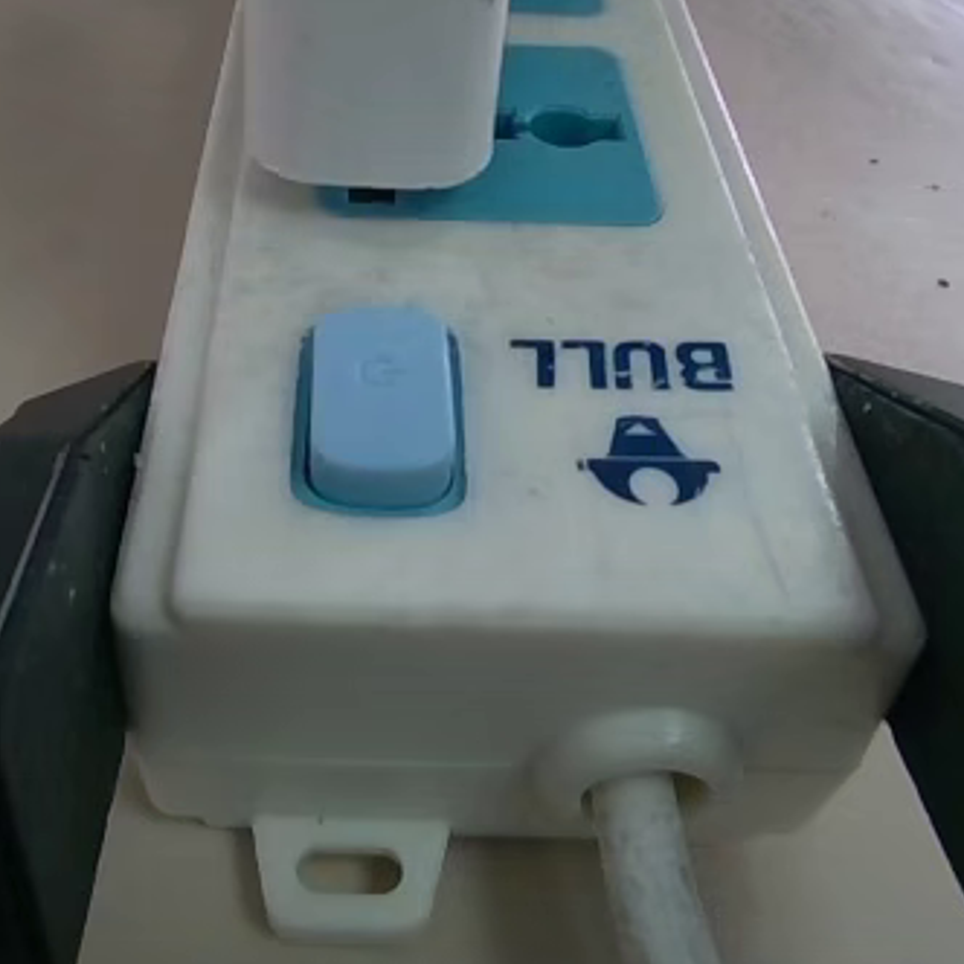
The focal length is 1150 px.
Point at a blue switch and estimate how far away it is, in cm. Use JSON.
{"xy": [381, 428], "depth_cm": 8.4}
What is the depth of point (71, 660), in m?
0.071
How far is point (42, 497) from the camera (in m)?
0.075
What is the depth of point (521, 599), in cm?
7.7
